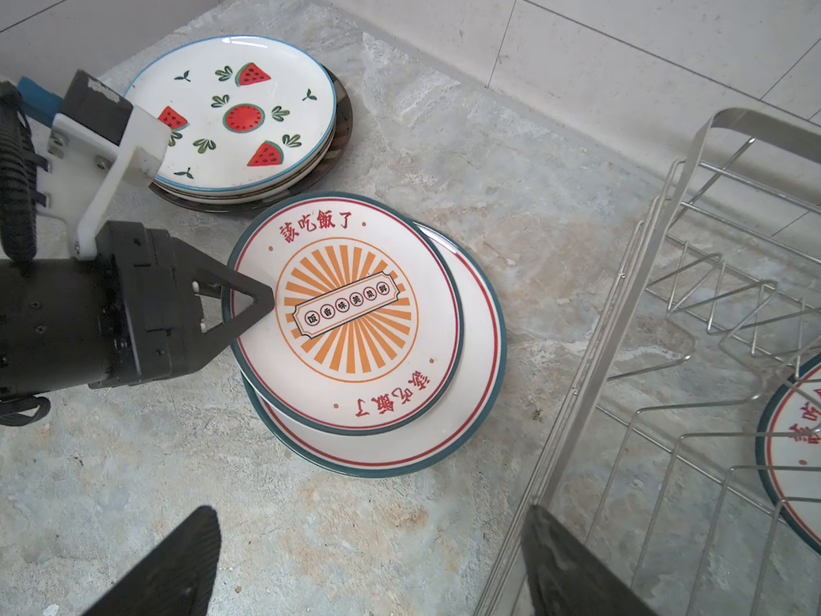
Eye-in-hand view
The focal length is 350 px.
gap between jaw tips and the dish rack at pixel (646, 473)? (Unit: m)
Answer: About 0.265 m.
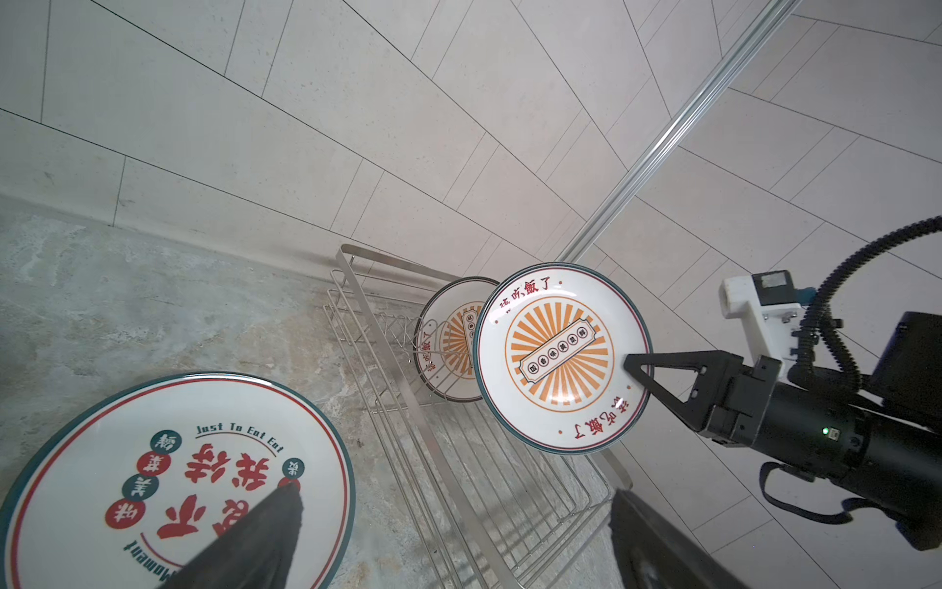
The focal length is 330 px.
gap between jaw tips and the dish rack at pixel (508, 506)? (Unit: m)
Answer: About 0.401 m.
